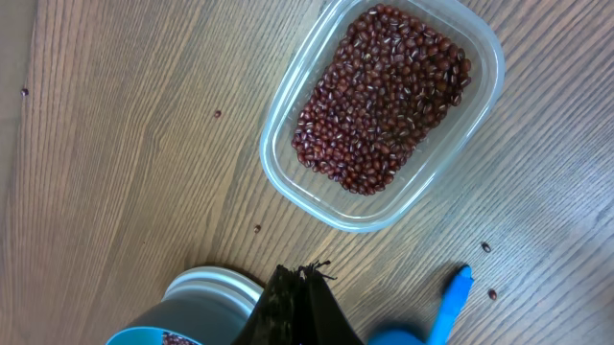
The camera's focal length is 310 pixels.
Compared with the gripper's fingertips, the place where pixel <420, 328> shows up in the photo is lower.
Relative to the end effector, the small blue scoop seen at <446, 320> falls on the right.
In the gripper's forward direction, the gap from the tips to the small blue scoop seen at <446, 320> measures 14.2 cm.
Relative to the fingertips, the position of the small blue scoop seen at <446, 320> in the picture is lower.
